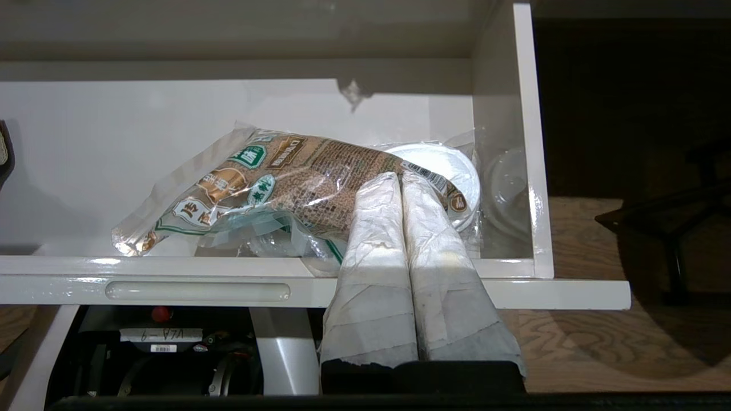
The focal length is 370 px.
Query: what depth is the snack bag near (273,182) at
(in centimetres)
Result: Looks like 35 cm.
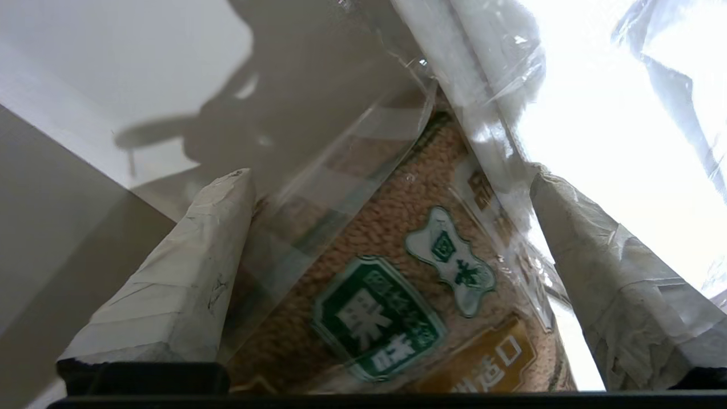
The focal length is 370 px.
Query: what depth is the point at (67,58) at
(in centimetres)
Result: Looks like 15 cm.
